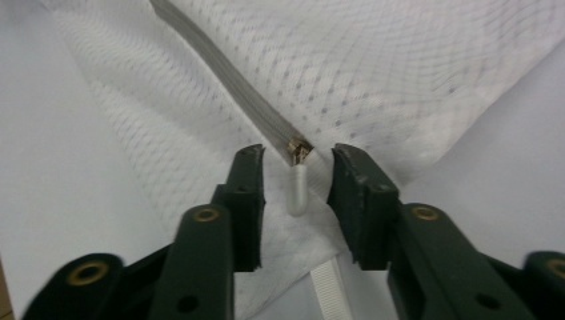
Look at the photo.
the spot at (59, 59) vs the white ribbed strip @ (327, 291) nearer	The white ribbed strip @ (327, 291).
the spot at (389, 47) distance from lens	13.4 centimetres.
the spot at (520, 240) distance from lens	10.5 centimetres.
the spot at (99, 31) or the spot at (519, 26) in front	The spot at (519, 26).
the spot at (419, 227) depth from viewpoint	6.5 centimetres.
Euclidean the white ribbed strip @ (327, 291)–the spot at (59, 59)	23.0 centimetres.
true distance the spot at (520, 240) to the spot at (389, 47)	9.4 centimetres.
